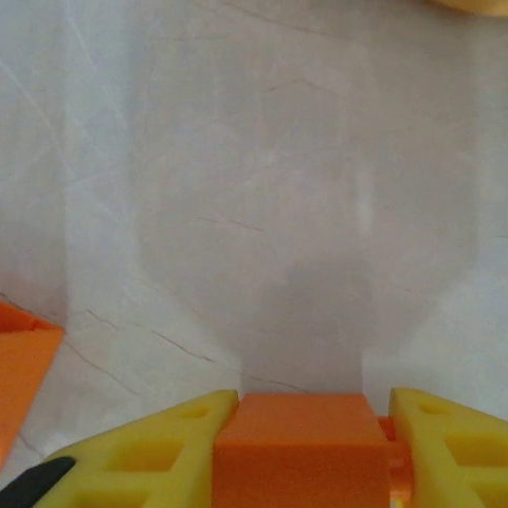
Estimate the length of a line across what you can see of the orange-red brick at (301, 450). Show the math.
Real size ≈ 2.9 cm
Endpoints: (214, 450), (389, 450)
Apparent size = 389 − 214 = 175 px
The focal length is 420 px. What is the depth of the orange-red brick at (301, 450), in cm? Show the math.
Depth = focal length × real size / apparent size = 420 × 2.9 / 175 = 7.0 cm
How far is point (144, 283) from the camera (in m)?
0.105
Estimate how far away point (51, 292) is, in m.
0.105
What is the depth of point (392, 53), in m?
0.110
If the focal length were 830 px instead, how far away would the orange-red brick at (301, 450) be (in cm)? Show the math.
Depth = focal length × real size / apparent size = 830 × 2.9 / 175 = 13.8 cm
